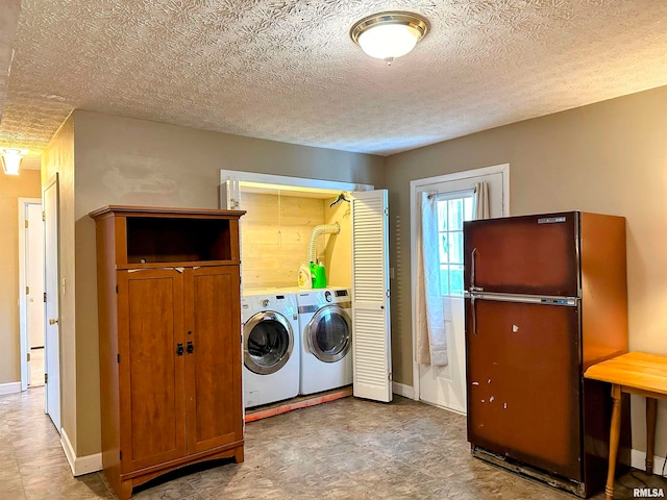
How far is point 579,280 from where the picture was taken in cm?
263

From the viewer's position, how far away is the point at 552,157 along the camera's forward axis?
3375mm

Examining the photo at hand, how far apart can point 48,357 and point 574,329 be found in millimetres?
4208

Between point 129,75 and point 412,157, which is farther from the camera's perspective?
point 412,157

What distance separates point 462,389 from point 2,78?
378cm

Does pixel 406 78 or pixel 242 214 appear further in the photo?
pixel 242 214

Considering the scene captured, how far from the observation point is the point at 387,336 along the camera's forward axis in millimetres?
4367

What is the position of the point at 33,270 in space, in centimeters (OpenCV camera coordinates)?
(-470, 32, 734)

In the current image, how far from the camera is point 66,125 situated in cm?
336

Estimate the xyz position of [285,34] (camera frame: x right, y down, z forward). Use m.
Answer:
(-0.21, -0.95, 2.06)

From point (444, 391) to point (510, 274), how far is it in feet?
5.48

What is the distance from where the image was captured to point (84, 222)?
124 inches

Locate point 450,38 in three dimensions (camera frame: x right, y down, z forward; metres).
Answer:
(0.53, -0.97, 2.13)

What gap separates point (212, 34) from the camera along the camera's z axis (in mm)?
2059

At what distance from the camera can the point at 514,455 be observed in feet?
9.64

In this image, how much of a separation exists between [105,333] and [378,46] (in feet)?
7.97

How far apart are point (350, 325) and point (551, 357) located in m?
2.28

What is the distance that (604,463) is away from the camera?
275cm

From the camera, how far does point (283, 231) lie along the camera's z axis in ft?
16.7

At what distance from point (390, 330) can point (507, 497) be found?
1998 millimetres

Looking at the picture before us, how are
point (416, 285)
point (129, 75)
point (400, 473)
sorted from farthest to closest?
point (416, 285)
point (400, 473)
point (129, 75)

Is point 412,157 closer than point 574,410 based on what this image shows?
No

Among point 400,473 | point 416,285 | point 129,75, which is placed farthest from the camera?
point 416,285
